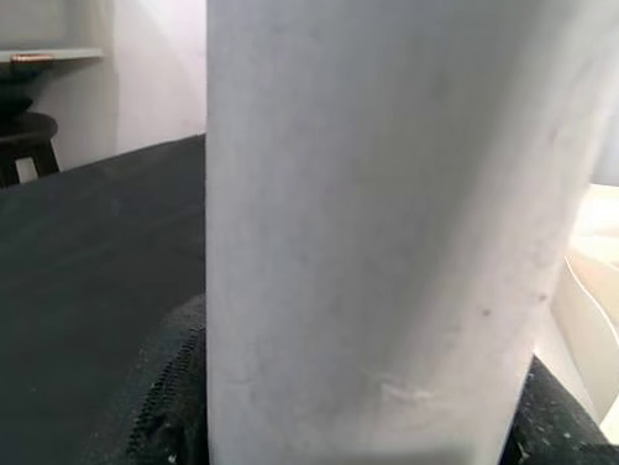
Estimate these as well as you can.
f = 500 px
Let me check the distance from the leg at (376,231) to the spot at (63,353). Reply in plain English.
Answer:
The leg at (376,231) and the spot at (63,353) sit about 29.7 centimetres from each other.
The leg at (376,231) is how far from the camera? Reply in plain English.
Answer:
From where the picture was taken, the leg at (376,231) is about 5.0 centimetres away.
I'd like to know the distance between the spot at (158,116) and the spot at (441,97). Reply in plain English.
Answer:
Straight-line distance, the spot at (158,116) to the spot at (441,97): 83.0 centimetres.
